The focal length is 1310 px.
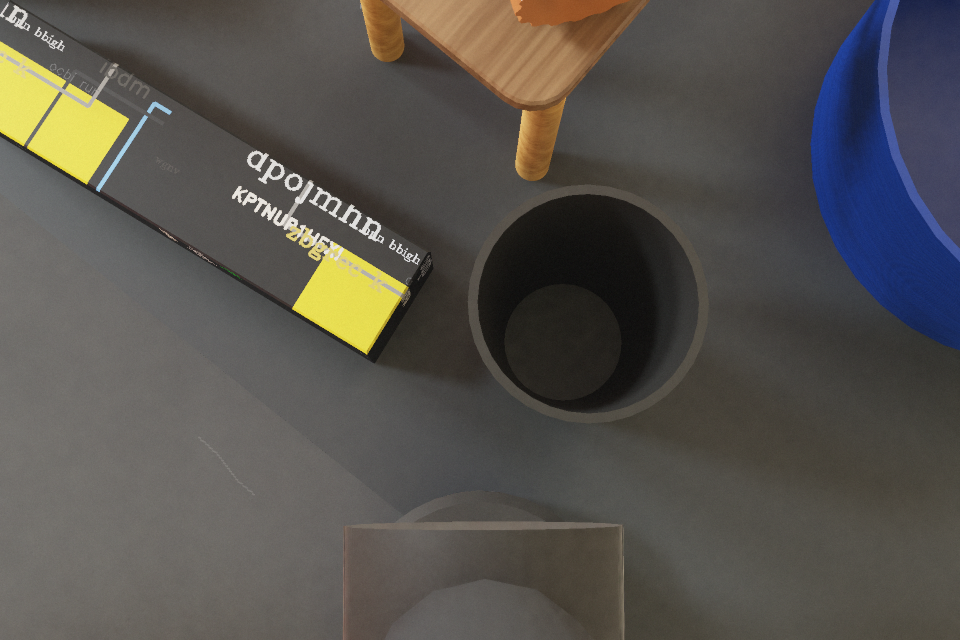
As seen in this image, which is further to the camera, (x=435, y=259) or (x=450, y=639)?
(x=435, y=259)

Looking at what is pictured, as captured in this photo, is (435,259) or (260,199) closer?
(260,199)

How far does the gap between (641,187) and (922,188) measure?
11.0 cm

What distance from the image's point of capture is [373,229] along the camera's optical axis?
0.48 metres

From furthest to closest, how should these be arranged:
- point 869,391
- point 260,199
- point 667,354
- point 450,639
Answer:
point 869,391, point 260,199, point 667,354, point 450,639

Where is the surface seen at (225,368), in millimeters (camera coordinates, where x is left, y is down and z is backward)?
(99, 19, -510)

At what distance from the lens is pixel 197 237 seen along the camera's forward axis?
47.7 centimetres

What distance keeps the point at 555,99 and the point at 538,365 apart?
14.0cm

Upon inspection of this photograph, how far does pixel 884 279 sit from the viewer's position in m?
0.49

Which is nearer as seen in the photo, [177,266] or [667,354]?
[667,354]

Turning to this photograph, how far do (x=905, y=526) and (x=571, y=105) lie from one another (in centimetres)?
20.9

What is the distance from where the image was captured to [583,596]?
12.42 inches

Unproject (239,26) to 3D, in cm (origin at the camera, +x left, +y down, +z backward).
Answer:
(9.7, -11.8, -52.7)

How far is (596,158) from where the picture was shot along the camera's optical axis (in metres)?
0.52

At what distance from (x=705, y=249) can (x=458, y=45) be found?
0.16 meters

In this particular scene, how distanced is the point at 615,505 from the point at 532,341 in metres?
0.07

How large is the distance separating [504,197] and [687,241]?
0.432 feet

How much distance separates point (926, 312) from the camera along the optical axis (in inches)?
19.08

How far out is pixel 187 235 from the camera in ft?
1.56

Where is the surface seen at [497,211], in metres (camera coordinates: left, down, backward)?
(-0.007, -0.043, -0.518)

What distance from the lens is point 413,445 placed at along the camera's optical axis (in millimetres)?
507

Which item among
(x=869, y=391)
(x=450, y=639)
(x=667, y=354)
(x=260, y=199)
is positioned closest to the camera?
(x=450, y=639)

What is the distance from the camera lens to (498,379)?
39.6 cm
